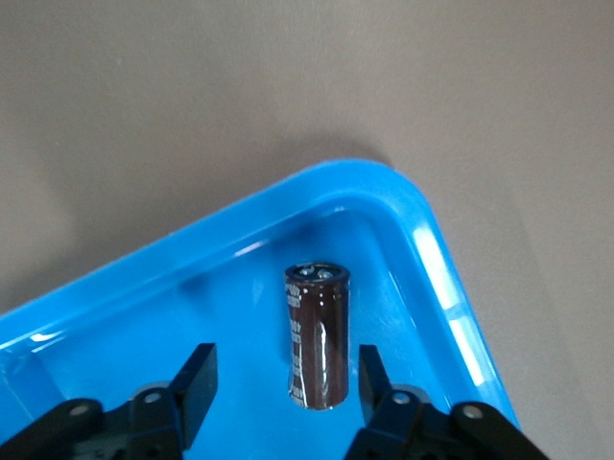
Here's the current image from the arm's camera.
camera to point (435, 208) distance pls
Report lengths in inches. 6.9 in
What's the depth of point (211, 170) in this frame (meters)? 0.176 m
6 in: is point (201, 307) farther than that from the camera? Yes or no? yes
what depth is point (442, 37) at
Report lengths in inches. 6.2 in
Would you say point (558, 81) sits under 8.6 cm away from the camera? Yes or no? no
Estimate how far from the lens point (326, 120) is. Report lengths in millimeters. 168 mm
